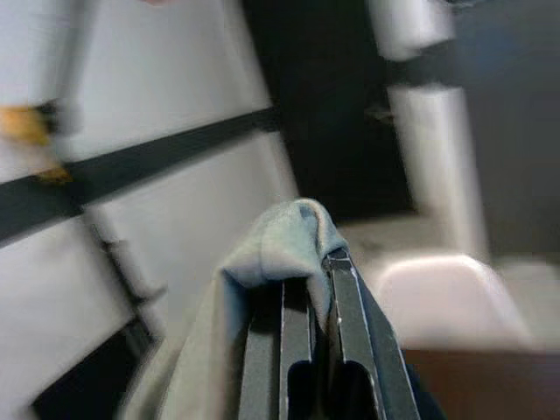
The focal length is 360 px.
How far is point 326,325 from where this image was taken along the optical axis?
0.075m

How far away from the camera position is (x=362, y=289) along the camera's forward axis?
0.081 metres

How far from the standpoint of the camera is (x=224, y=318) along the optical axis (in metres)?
0.076

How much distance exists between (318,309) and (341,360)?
0.039 ft

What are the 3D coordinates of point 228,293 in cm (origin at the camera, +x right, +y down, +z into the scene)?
(-1.2, 1.8, 7.9)

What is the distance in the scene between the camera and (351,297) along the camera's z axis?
0.254ft

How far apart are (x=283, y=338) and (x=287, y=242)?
2.2 centimetres

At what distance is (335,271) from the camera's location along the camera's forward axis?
0.085 m

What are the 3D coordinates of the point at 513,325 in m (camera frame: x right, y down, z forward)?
(0.465, 0.233, 0.717)

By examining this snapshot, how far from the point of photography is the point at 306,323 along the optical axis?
0.072m

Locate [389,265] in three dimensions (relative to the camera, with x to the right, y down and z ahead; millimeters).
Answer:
(248, 128, 830)

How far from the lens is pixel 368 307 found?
0.255ft

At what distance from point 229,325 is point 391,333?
0.110ft

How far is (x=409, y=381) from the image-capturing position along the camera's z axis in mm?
66

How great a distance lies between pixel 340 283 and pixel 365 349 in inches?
0.67

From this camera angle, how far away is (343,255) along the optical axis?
0.094 metres
